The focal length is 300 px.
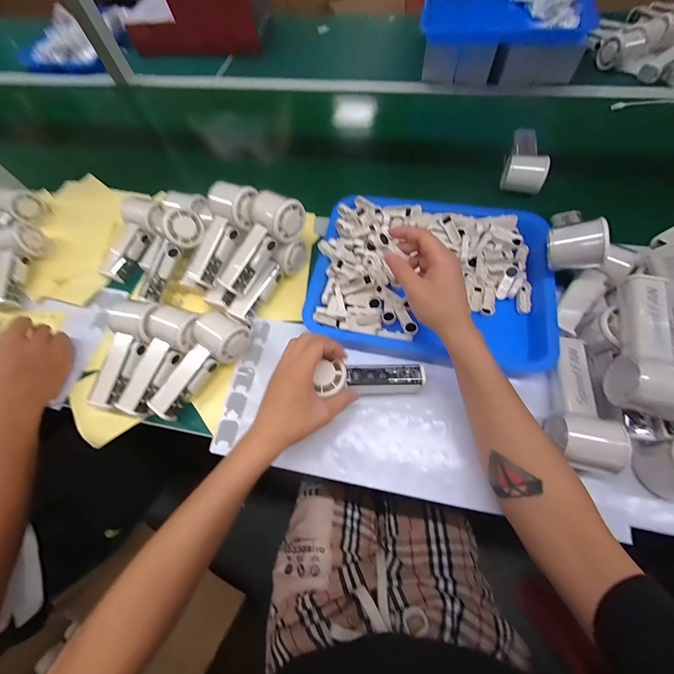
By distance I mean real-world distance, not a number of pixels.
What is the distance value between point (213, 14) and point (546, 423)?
1.194 m

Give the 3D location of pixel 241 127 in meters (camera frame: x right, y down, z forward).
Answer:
(-0.420, -0.927, 1.341)

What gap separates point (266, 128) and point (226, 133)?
274 millimetres

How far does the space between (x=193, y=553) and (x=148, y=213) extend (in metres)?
0.507

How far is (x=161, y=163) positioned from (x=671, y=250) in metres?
1.286

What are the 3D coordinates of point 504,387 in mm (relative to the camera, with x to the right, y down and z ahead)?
(171, 51, 310)

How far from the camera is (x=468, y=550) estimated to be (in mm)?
480

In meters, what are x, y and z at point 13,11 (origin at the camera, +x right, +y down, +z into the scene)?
(-1.412, -1.421, 1.325)

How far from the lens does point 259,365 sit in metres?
0.429

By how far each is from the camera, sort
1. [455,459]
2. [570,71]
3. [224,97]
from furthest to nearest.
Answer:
[224,97] > [570,71] > [455,459]

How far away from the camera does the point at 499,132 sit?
649 millimetres

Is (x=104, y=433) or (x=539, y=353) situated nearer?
(x=539, y=353)

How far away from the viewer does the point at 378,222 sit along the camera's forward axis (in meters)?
0.475

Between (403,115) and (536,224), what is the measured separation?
45.7 cm

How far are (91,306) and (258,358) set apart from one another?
11.90 inches

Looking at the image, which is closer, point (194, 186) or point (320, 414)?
point (320, 414)

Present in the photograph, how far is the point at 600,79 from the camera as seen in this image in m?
0.697

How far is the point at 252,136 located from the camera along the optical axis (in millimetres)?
1355

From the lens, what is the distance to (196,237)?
0.471m

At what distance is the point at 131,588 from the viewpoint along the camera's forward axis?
0.233 metres

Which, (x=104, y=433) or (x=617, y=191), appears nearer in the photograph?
(x=104, y=433)

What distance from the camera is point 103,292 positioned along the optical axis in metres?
0.505

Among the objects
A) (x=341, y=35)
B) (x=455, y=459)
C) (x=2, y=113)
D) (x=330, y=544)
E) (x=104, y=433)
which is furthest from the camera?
(x=2, y=113)
